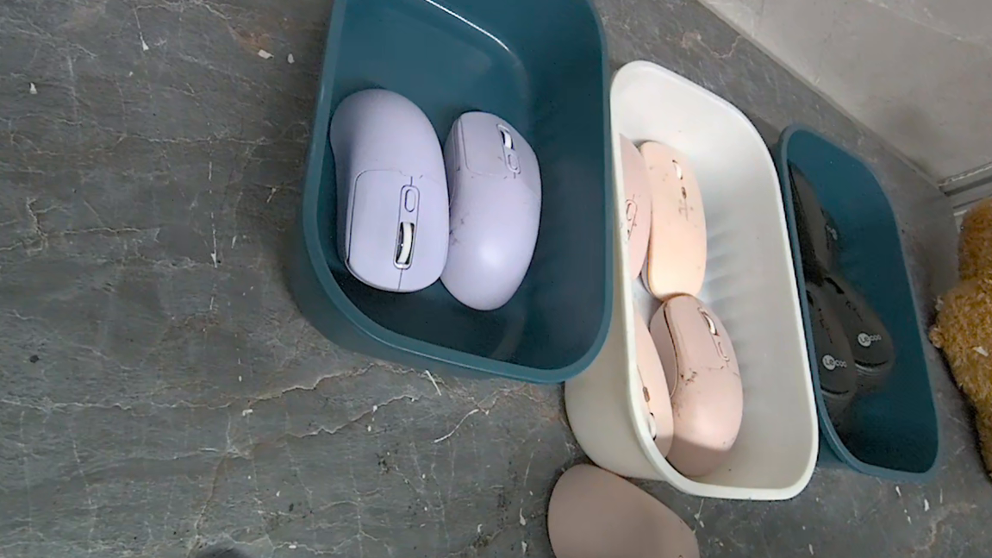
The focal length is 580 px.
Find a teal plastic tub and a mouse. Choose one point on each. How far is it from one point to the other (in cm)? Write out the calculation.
Teal plastic tub: pixel (466, 25), depth ~ 38.0 cm
Mouse: pixel (386, 147), depth ~ 29.0 cm
Difference in the image plane ~ 10.9 cm
Depth difference = 38.0 - 29.0 = 9.0 cm
Total distance = sqrt(difference in the image plane**2 + depth difference**2) = sqrt(10.9**2 + 9.0**2) = 14.1 cm
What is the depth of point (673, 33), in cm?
51.2
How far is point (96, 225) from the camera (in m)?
0.252
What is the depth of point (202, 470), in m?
0.249
